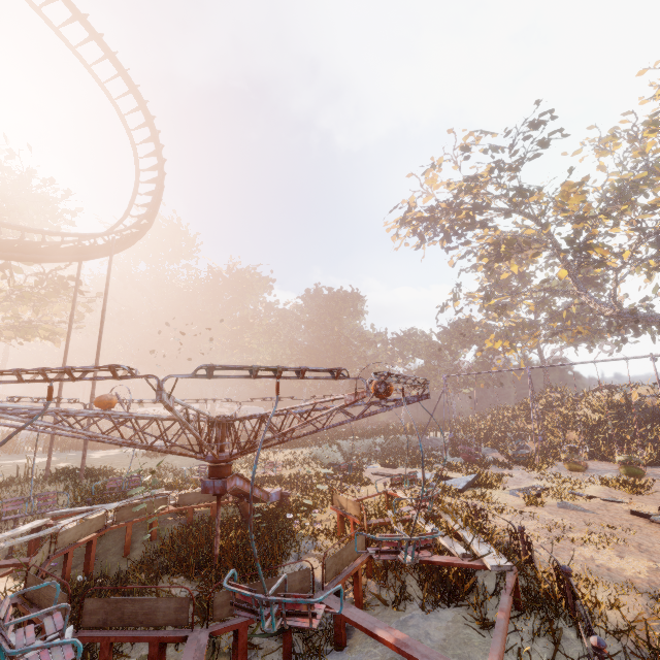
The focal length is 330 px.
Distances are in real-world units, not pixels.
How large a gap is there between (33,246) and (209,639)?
15306mm

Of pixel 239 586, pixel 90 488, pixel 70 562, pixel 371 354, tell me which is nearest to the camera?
pixel 239 586

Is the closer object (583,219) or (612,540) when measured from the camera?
(612,540)

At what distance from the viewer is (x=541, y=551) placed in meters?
7.91

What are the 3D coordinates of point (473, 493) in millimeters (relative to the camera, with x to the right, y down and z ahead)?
(5960, 6772, 13672)

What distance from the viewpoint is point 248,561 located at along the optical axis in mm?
7418

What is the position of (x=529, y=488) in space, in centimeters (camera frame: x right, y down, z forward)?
(912, 723, 1508)

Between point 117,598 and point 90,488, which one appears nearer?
point 117,598

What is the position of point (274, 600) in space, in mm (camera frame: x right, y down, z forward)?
(-576, 2828, 3447)

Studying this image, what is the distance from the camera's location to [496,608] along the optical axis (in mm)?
5848

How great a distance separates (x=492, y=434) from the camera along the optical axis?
109 ft

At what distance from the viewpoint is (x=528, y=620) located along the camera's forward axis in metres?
5.45

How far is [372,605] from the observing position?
604 centimetres

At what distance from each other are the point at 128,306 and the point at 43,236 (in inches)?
1940

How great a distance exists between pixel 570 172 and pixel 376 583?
2879 centimetres

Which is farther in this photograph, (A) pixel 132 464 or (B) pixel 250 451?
(A) pixel 132 464

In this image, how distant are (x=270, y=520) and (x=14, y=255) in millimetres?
14145

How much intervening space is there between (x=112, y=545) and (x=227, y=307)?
215 feet

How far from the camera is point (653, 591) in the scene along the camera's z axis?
6219mm

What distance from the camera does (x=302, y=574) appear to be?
17.0 ft

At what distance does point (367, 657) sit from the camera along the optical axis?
510 cm

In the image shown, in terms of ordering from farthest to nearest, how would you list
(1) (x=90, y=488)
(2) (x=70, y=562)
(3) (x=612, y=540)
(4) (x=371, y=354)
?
(4) (x=371, y=354)
(1) (x=90, y=488)
(3) (x=612, y=540)
(2) (x=70, y=562)

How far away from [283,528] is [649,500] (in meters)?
14.2
